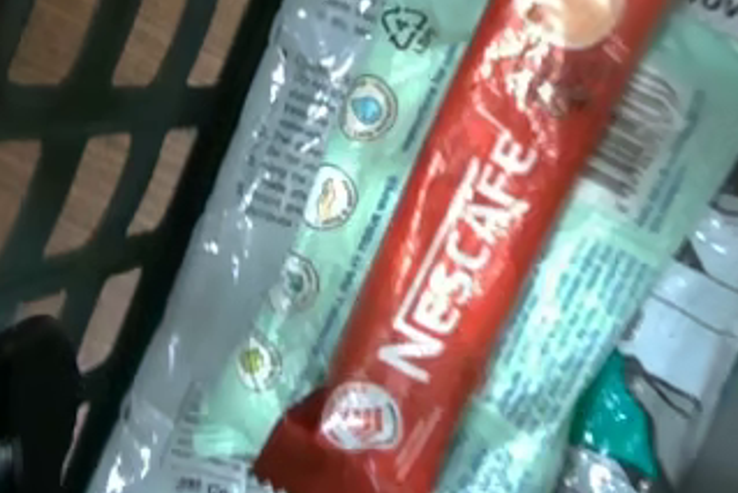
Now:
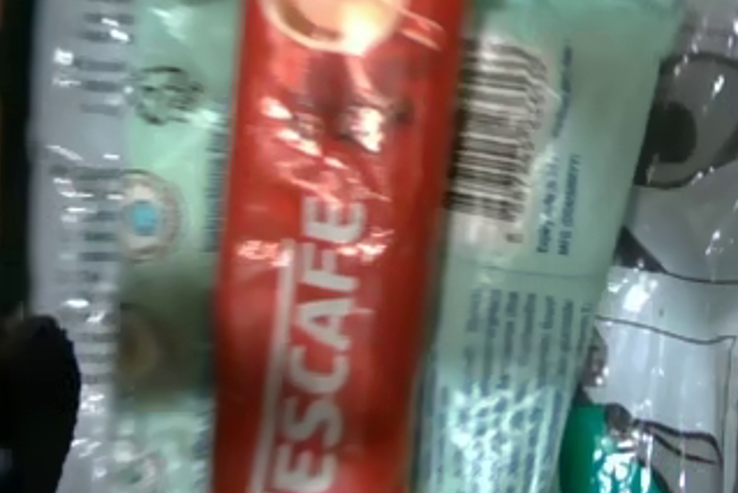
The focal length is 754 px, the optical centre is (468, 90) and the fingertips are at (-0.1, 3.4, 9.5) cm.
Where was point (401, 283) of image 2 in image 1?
[541, 214]
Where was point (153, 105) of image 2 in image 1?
[402, 35]
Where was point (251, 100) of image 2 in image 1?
[480, 55]
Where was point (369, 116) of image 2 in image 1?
[561, 94]
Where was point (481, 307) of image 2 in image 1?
[584, 249]
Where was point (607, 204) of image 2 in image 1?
[690, 209]
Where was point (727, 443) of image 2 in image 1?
[706, 410]
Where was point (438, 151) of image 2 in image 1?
[594, 133]
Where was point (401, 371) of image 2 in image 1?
[520, 272]
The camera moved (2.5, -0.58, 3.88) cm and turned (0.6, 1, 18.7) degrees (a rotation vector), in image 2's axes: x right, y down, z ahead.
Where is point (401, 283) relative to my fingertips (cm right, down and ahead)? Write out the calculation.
In image 1: (541, 214)
Lens distortion: small
Corrected for the turn = (541, 214) rotated by (-0.6, -1, -18.7) degrees = (565, 194)
Parallax in x = 565 − 401 = 164 px
Pixels from centre = 565 − 468 = 97 px
Depth = (focal length × move right − pixels from centre × move ahead) ÷ parallax = (754 × 2.5 − 97 × 3.88) ÷ 164 = (1885 − 376.36) ÷ 164 = 1508.64 ÷ 164 = 9.2 cm
Right of the camera = (x − centre x) × depth ÷ focal length = (401 − 468) × 9.2 ÷ 754 = -0.8 cm
Down from the camera = (y − centre y) × depth ÷ focal length = (283 − 90) × 9.2 ÷ 754 = 2.4 cm
Offset = (right, down, depth) − fingertips = (-0.8, 2.4, 9.2) − (-0.1, 3.4, 9.5) = (-0.7, -1.0, -0.3) cm
Between the fingers? maybe
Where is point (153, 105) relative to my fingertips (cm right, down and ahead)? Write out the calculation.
In image 1: (402, 35)
Lens distortion: small
Corrected for the turn = (402, 35) rotated by (-0.6, -1, -18.7) degrees = (376, 69)
Parallax in x = 376 − 153 = 223 px
Pixels from centre = 376 − 468 = -92 px
Depth = (focal length × move right − pixels from centre × move ahead) ÷ parallax = (754 × 2.5 − (-92) × 3.88) ÷ 223 = (1885 − (-356.96)) ÷ 223 = 2241.96 ÷ 223 = 10.1 cm
Right of the camera = (x − centre x) × depth ÷ focal length = (153 − 468) × 10.1 ÷ 754 = -4.2 cm
Down from the camera = (y − centre y) × depth ÷ focal length = (105 − 90) × 10.1 ÷ 754 = 0.2 cm
Offset = (right, down, depth) − fingertips = (-4.2, 0.2, 10.1) − (-0.1, 3.4, 9.5) = (-4.1, -3.2, 0.6) cm
Between the fingers? no
